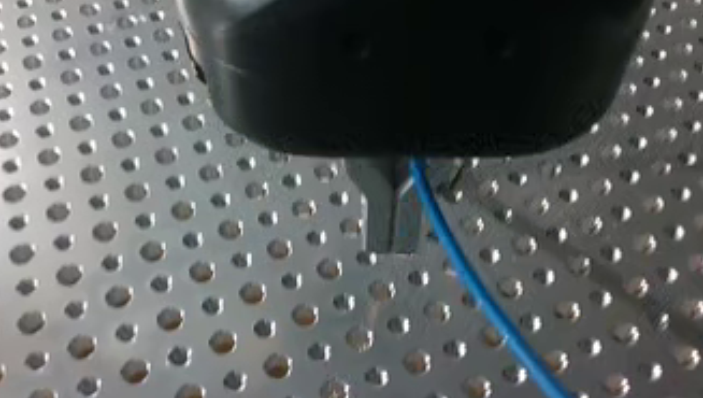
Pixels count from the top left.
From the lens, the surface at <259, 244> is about 23.6 cm away.
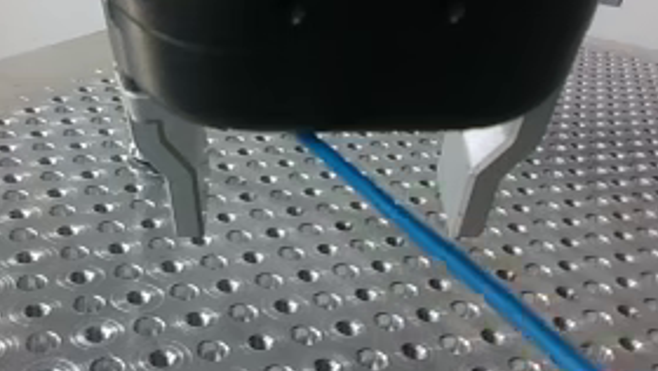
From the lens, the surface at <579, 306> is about 24.6 cm away.
